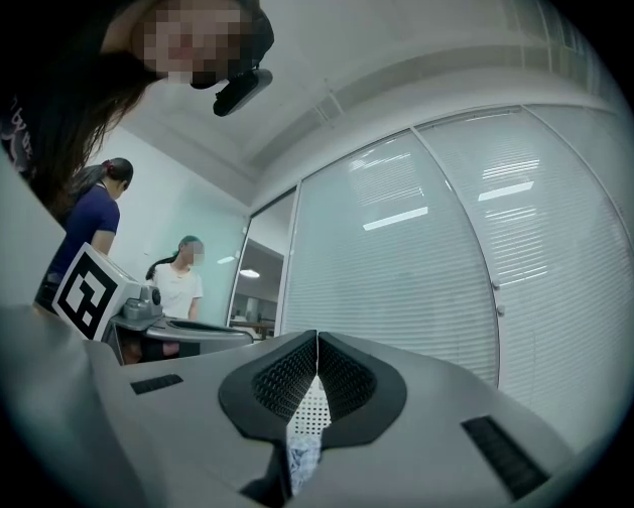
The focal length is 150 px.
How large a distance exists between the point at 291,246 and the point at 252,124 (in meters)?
1.992

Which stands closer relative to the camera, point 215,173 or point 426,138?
point 426,138

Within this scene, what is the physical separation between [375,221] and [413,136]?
75.2 cm

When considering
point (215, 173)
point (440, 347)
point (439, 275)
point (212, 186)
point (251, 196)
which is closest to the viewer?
point (440, 347)

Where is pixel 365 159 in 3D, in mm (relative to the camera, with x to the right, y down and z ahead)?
(359, -702, 1001)

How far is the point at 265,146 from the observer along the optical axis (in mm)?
1922

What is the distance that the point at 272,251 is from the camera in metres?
2.245

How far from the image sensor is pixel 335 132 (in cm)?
143.5

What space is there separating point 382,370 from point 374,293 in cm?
64.8

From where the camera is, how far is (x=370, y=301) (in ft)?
2.135

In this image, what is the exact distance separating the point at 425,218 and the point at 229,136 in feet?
8.902

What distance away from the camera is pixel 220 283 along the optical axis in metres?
1.452

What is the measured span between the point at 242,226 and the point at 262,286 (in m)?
0.960

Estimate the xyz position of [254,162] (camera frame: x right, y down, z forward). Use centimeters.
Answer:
(-100.9, -147.8, 215.0)

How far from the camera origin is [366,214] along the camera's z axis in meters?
0.834

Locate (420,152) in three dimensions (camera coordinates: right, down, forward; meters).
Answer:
(0.650, -0.637, 0.742)

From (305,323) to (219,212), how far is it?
1.563 metres

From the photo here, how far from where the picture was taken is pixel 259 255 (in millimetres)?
2220

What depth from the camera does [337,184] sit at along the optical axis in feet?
3.537

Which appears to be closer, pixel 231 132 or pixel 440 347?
pixel 440 347

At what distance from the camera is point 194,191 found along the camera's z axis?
1.340m

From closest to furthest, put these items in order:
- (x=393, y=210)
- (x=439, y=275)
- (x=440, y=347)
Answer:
(x=440, y=347), (x=439, y=275), (x=393, y=210)
